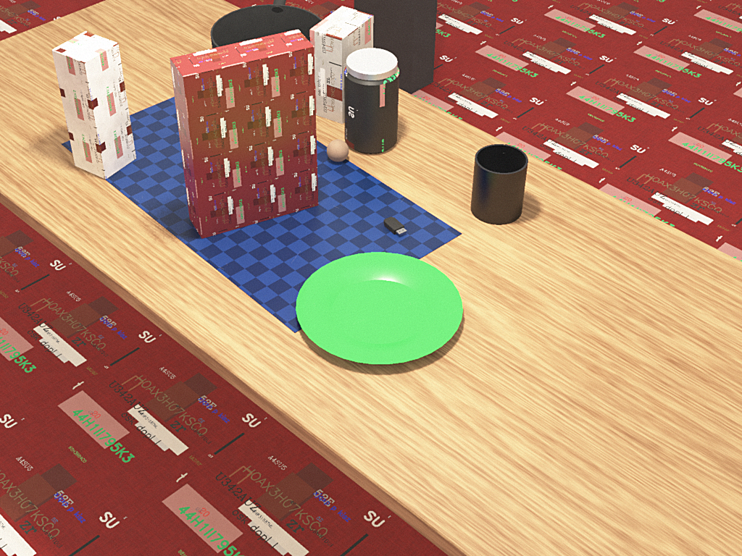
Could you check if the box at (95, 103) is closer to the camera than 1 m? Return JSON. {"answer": false}
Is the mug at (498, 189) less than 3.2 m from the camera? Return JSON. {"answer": true}
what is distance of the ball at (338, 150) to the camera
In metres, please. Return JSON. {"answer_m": 1.76}
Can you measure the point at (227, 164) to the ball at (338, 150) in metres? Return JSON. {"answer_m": 0.25}
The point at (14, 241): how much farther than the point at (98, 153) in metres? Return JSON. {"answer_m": 0.91}
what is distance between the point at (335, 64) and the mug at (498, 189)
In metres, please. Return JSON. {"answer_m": 0.38}
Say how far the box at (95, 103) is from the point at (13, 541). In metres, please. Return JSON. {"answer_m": 0.83}
